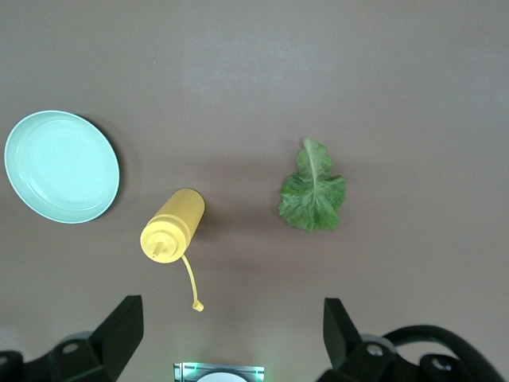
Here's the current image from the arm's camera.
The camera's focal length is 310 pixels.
In this image, the depth of the green lettuce leaf at (312, 194) is roughly 53.7 cm.
In this image, the depth of the yellow squeeze bottle at (167, 235) is roughly 39.6 cm.
To face the green lettuce leaf at (312, 194) head-on, the arm should shift in its camera frame up.
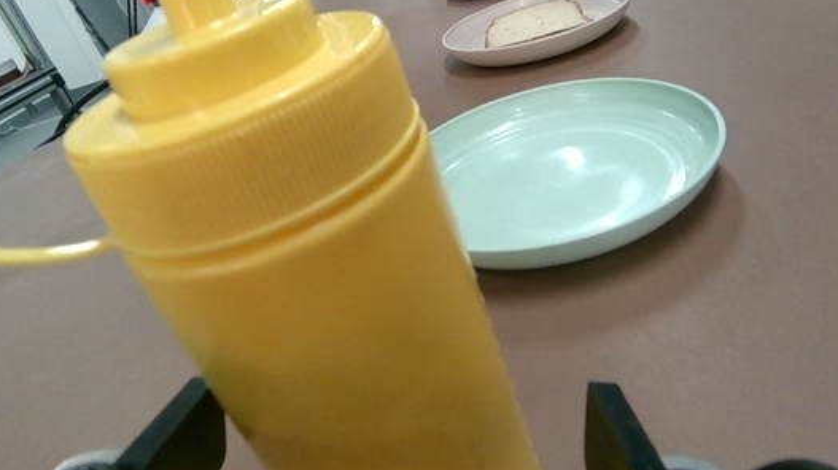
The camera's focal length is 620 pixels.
In this image, the depth of the yellow squeeze bottle at (253, 164) is roughly 9.1 cm.
In this image, the depth of the turquoise plate at (562, 172) is roughly 37.4 cm.
To face the yellow squeeze bottle at (253, 164) head-on, the arm should shift in its camera frame up.
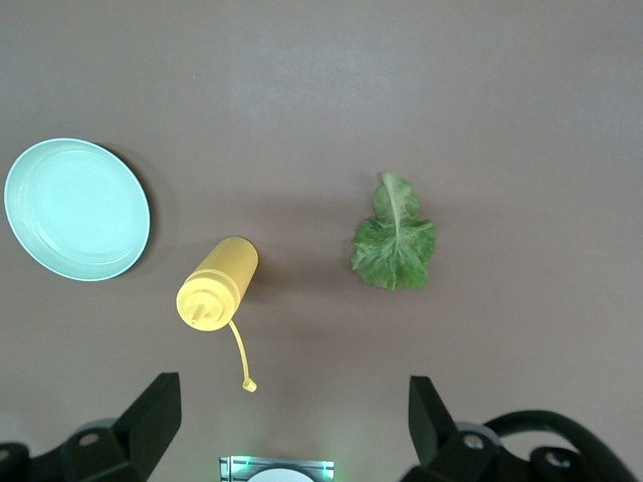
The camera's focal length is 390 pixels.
In this image, the depth of the yellow squeeze bottle at (211, 295) is roughly 39.4 cm.
In this image, the depth of the green lettuce leaf at (394, 243) is roughly 53.5 cm.
To face the green lettuce leaf at (394, 243) head-on, the arm should shift in its camera frame up.
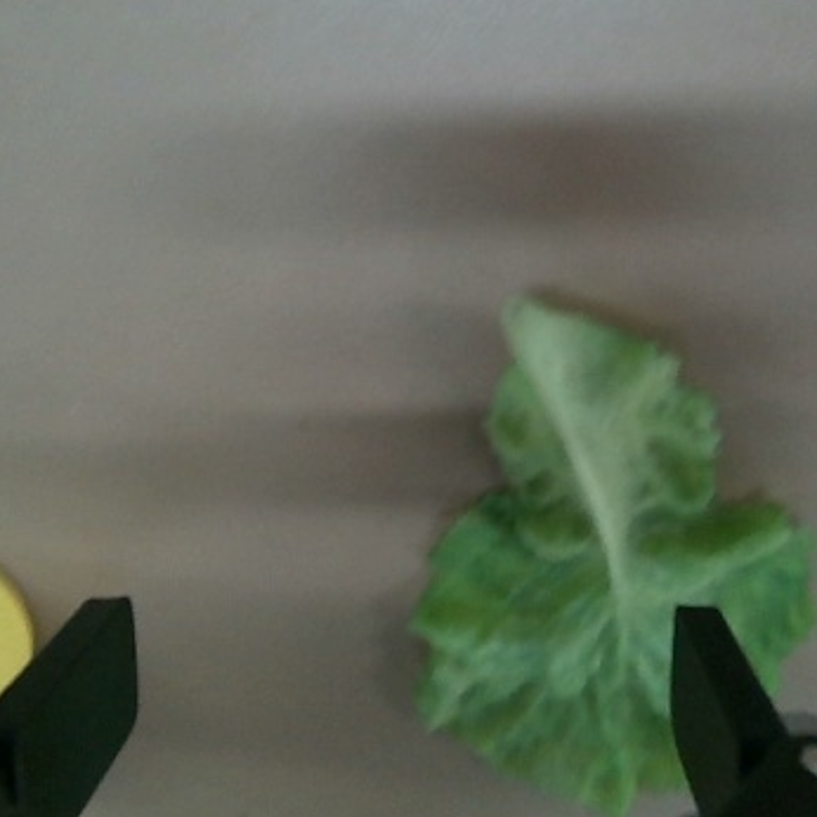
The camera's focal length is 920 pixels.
In this image, the depth of the lettuce at (558, 577) is roughly 25.9 cm.
